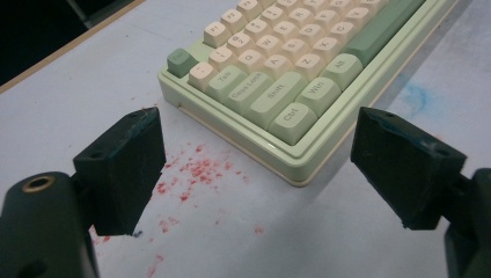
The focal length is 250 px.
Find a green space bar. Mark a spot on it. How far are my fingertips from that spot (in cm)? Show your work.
Where the fingertips would meet: pixel (256, 128), depth ≈ 10.8 cm
Green space bar: pixel (383, 26), depth ≈ 16.0 cm
Forward = object depth - fingertip depth = 16.0 - 10.8 = 5.2 cm
Right of the fingertips ≈ 8.4 cm
Down from the fingertips ≈ -6.8 cm
Distance = sqrt(forward^2 + right^2 + down^2) = sqrt(5.2^2 + 8.4^2 + (-6.8)^2) = 12.0 cm
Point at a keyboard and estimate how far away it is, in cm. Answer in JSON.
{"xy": [293, 60], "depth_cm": 16.5}
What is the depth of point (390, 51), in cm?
15.4
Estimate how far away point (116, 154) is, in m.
0.071
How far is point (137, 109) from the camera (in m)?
0.226
